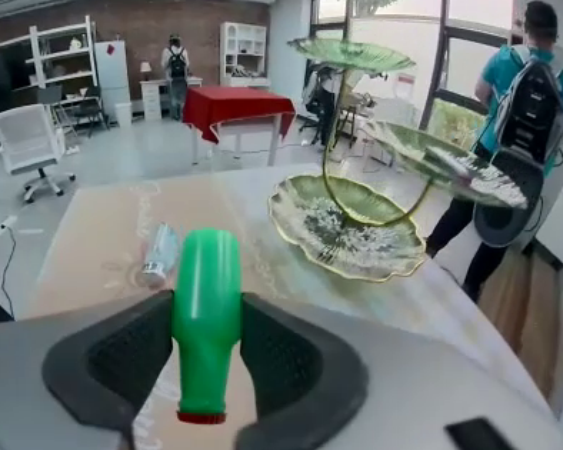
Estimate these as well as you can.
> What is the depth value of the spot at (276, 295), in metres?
0.270 m
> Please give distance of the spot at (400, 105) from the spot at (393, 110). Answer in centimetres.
11.3 cm
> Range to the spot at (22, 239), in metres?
0.831 m
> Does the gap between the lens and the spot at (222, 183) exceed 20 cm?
yep
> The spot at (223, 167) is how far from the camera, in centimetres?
212.8 cm
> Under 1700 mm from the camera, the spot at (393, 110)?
nope
